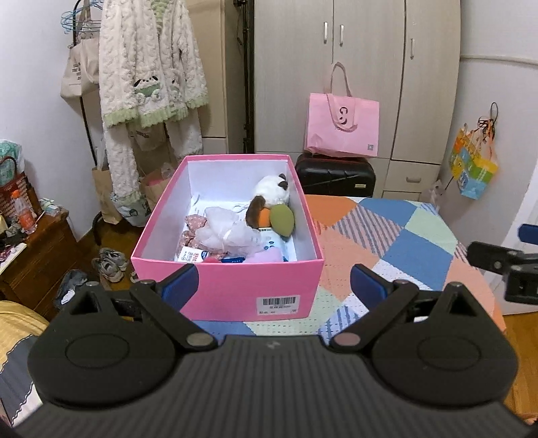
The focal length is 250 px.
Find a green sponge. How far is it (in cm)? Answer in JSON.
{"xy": [282, 219], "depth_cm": 41.1}
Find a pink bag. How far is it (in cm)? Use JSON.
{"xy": [342, 126], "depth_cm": 100.0}
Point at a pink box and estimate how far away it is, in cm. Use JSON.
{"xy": [230, 289], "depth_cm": 25.4}
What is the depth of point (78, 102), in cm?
99.7
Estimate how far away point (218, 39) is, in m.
1.003
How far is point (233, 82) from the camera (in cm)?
120.0
